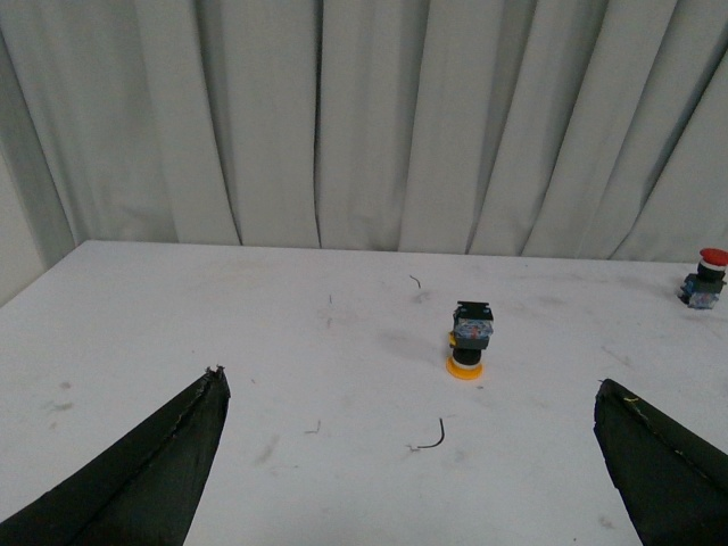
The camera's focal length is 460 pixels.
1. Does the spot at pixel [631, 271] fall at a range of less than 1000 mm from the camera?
Yes
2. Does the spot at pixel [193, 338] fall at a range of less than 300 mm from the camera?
No
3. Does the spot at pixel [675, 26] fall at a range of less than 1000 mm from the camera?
Yes
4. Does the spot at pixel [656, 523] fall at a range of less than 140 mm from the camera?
Yes
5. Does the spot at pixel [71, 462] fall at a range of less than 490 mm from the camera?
Yes
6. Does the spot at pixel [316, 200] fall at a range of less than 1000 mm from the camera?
Yes
